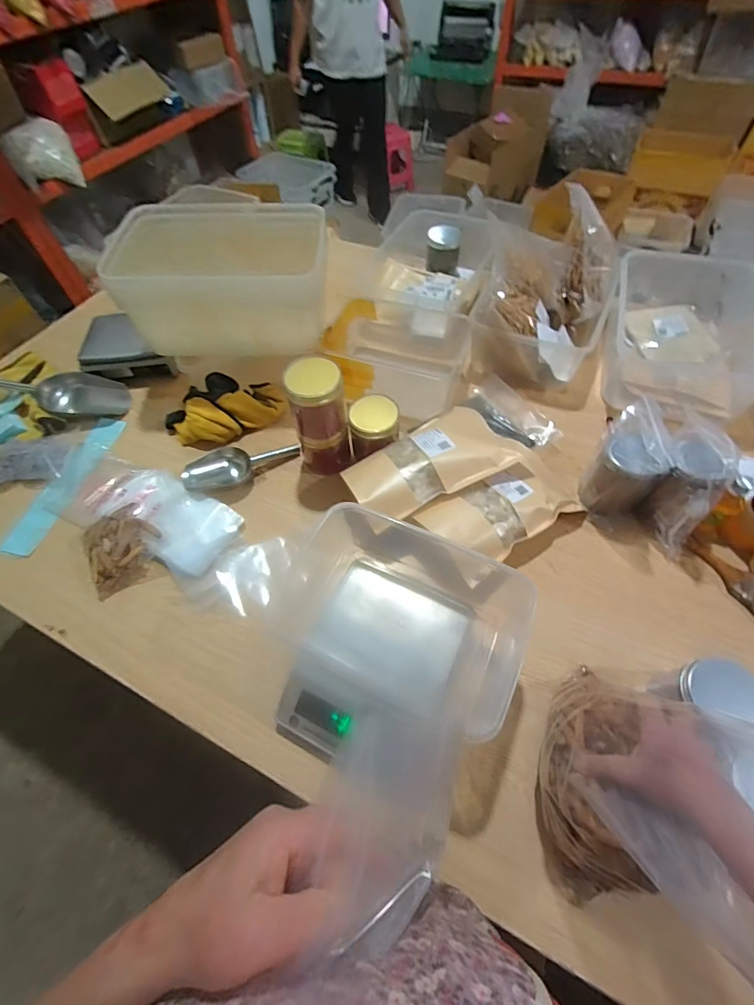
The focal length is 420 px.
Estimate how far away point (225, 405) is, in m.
0.824
